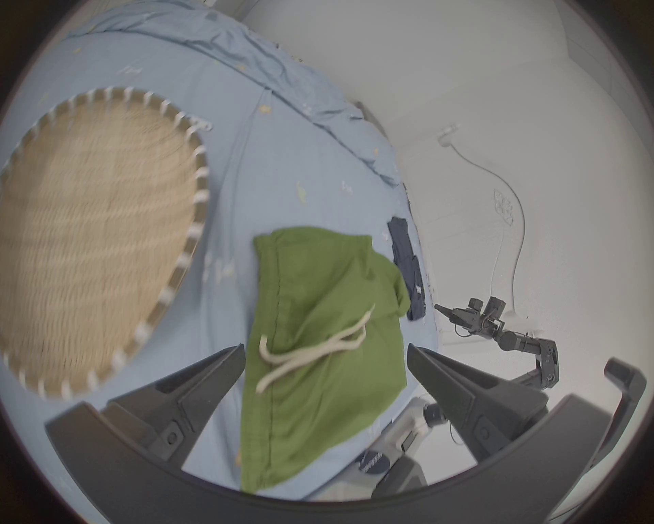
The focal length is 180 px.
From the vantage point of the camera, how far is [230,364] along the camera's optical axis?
0.072 metres

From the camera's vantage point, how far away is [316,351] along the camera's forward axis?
8.18 inches

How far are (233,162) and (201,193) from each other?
0.519 feet

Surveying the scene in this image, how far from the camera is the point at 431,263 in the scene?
0.975m

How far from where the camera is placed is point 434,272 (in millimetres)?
957

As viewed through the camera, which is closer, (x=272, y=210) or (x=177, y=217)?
(x=177, y=217)

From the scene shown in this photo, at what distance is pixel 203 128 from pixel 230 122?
6.1 cm

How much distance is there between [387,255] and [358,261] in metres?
0.224

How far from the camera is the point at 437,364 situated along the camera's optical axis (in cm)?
6.7

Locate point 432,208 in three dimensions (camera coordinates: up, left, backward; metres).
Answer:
(0.349, -0.672, -1.007)

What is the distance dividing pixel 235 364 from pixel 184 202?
0.155m

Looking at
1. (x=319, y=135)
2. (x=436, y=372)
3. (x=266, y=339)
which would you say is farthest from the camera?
(x=319, y=135)

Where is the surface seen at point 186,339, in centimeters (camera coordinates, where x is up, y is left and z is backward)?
(-8.1, 15.0, -14.8)

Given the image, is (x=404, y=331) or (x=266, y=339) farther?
(x=404, y=331)

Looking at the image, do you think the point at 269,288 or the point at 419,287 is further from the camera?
the point at 419,287

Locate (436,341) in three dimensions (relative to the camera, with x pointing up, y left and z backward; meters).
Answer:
(-0.437, -0.605, -0.832)

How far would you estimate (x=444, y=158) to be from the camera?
0.961m

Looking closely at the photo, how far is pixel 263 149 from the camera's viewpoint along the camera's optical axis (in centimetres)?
29.5

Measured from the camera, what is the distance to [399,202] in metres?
0.919

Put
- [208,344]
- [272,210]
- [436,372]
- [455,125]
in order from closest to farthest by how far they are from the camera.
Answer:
[436,372]
[208,344]
[272,210]
[455,125]

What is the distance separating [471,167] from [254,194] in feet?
4.154

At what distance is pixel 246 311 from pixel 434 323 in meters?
0.999

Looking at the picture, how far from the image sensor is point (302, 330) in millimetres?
225
